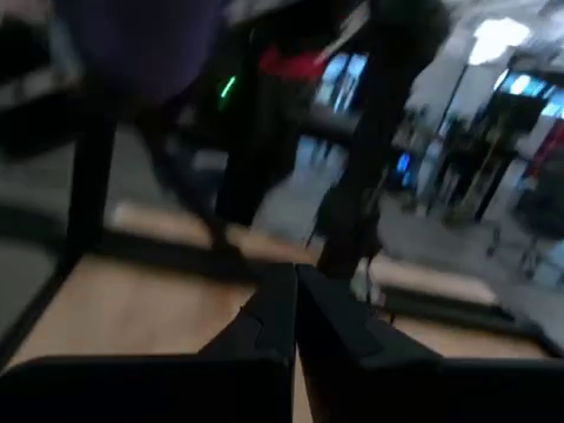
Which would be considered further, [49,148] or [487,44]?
[487,44]

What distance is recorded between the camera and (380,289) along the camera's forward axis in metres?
0.624

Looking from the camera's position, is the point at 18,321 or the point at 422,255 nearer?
the point at 18,321

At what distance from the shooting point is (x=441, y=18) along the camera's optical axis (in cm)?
41.7

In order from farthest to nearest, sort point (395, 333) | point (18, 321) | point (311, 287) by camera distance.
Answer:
point (18, 321), point (311, 287), point (395, 333)

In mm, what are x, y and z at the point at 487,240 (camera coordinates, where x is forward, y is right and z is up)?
(4073, 2125, -301)

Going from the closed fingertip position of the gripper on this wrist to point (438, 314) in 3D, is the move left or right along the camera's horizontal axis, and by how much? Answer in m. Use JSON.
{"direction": "right", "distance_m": 0.244}

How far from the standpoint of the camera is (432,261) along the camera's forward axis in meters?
3.110

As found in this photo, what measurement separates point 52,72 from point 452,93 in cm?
505.3

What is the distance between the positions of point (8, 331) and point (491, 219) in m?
4.551

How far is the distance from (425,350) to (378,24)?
41.3 centimetres

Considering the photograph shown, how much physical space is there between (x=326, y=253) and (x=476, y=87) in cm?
470.0

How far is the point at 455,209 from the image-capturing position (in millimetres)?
4326

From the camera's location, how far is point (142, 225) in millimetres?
596

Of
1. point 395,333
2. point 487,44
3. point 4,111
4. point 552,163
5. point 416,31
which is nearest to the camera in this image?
point 395,333

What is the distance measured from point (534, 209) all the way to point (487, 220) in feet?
2.220

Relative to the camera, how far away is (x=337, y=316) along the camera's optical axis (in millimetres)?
72

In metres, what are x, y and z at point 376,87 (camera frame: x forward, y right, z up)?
(0.475, 0.115, 0.152)

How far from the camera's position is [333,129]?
0.889 m

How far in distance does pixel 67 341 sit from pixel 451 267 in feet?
10.375

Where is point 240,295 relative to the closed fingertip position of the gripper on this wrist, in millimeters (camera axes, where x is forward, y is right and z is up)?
(409, -61, -96)

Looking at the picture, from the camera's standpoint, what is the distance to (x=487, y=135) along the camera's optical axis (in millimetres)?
4028

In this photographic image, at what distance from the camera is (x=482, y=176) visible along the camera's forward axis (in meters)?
4.126

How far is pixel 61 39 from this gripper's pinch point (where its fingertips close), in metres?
0.170

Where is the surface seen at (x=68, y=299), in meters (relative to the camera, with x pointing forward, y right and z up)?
(0.412, -0.241, -0.099)

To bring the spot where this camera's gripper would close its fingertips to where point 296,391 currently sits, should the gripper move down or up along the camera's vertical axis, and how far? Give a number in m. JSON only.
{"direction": "down", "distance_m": 0.168}

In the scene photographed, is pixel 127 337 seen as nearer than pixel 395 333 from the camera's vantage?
No
